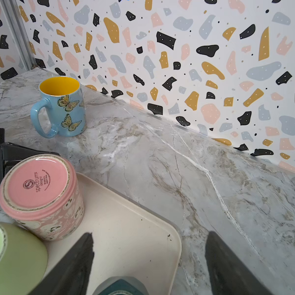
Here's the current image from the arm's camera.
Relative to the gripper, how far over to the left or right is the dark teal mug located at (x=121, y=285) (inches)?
1.0 inches to the left
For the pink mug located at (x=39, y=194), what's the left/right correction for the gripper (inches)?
5.3 inches to the left
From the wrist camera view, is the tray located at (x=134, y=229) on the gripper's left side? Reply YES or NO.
YES
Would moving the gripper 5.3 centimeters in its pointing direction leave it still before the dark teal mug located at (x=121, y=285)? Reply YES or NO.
NO
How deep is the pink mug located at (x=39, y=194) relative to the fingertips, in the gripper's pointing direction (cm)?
9.8 centimeters
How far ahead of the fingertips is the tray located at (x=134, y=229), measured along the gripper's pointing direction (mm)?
143 millimeters
